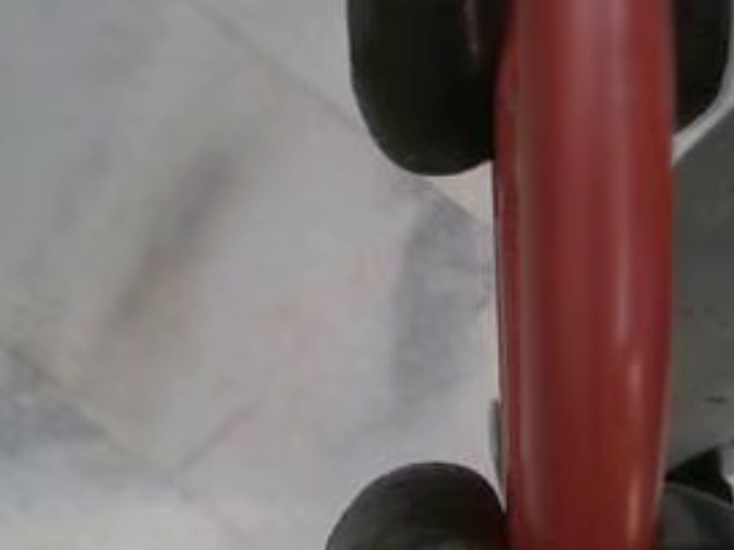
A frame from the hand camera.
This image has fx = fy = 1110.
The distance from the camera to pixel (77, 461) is 0.80 m.
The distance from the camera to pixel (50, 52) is 0.94 m.
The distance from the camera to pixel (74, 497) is 0.79 m.
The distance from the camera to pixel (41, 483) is 0.79 m.
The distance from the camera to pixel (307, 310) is 0.85 m.
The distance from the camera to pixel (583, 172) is 0.06 m.
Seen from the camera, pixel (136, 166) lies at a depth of 0.90 m.
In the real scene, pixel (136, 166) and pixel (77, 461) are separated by 0.24 m, point to point.
